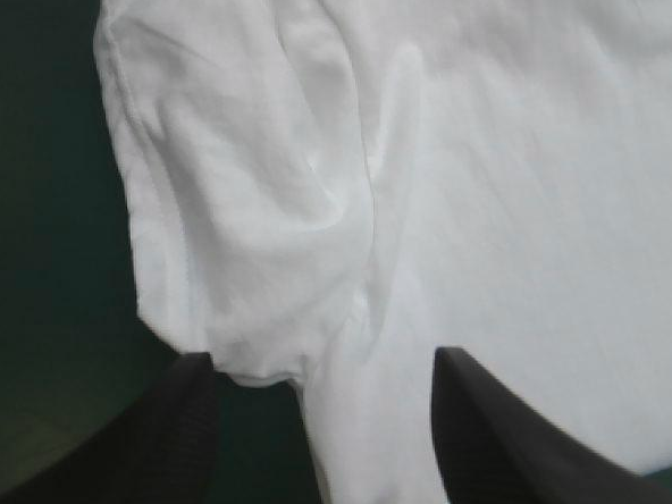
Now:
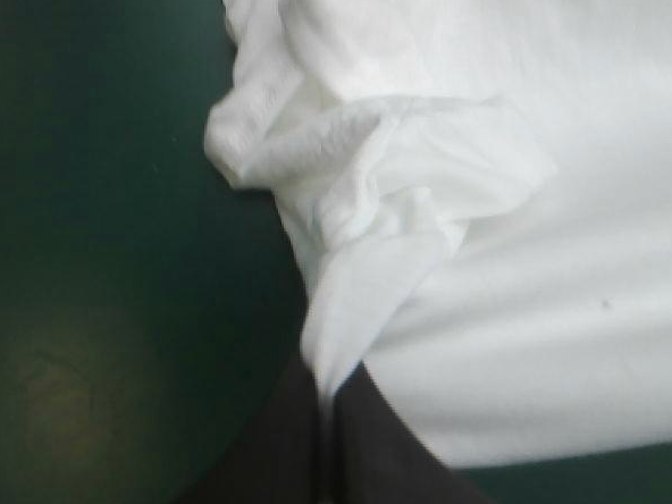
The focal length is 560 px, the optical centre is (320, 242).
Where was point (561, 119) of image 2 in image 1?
[566, 175]
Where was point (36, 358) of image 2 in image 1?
[22, 414]
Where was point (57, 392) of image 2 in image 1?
[40, 452]
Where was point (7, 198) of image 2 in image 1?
[9, 246]
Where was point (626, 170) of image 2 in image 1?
[635, 226]
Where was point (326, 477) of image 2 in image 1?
on the gripper
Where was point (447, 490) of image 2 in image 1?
on the gripper
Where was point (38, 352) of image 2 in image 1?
[24, 407]
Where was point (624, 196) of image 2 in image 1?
[636, 252]
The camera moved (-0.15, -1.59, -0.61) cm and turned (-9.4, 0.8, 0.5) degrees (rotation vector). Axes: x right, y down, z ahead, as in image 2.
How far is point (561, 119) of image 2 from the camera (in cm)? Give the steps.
Same point in image 1: (566, 175)
Lens distortion: small
Without the rotation = (566, 175) rotated by (9.4, -0.8, -0.5) degrees = (564, 78)
Disparity in y = 78 - 119 = -41 px
Pixels from centre = 78 - 242 = -164 px
Depth = (focal length * move down - pixels from centre * move ahead) / disparity = (560 * (-1.59) - (-164) * (-0.61)) / (-41) = (-890.4 - 100.04) / (-41) = -990.44 / (-41) = 24.2 cm
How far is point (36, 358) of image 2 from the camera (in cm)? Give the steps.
Same point in image 1: (22, 414)
Lens distortion: small
Without the rotation = (22, 414) rotated by (9.4, -0.8, -0.5) degrees = (24, 321)
Disparity in y = 321 - 358 = -37 px
Pixels from centre = 321 - 242 = 79 px
Depth = (focal length * move down - pixels from centre * move ahead) / disparity = (560 * (-1.59) - 79 * (-0.61)) / (-37) = (-890.4 - (-48.19)) / (-37) = -842.21 / (-37) = 22.8 cm
